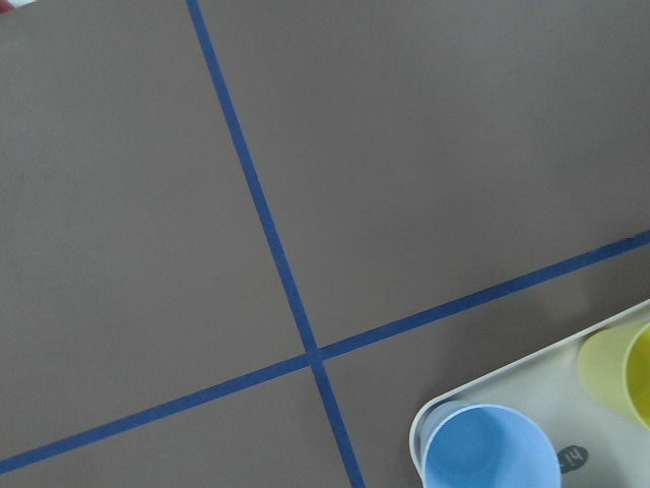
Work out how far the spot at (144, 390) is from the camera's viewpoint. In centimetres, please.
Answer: 36.9 cm
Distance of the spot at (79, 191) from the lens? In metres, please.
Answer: 0.404 m
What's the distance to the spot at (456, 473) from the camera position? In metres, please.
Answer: 0.338 m
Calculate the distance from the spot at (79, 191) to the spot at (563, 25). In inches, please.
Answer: 17.3 in
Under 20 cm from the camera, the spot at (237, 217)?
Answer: no
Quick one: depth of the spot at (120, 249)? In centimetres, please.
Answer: 39.2 cm
